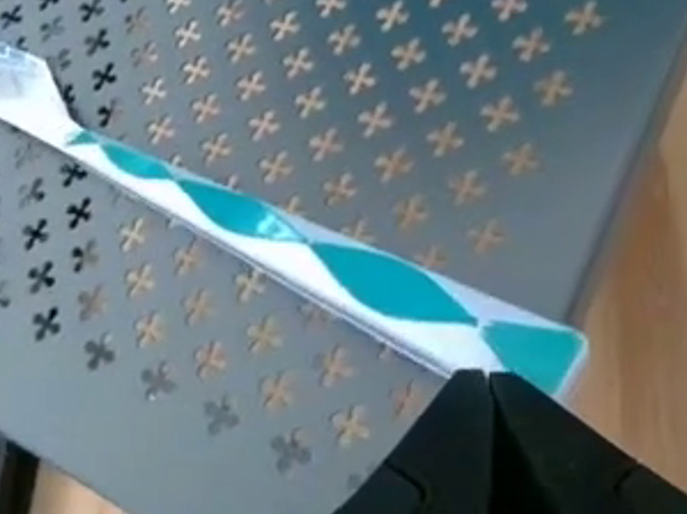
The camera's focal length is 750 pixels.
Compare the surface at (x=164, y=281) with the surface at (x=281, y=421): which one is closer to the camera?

The surface at (x=281, y=421).

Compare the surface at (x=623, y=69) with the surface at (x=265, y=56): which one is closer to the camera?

The surface at (x=623, y=69).

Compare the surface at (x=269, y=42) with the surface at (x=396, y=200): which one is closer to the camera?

The surface at (x=396, y=200).

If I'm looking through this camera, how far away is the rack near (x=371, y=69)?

15.2 centimeters.

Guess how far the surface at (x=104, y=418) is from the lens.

14.5 centimeters.

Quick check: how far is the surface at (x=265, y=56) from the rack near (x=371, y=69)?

2.5 centimeters.

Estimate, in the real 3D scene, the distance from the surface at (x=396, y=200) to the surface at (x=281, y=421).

4.5 centimeters.

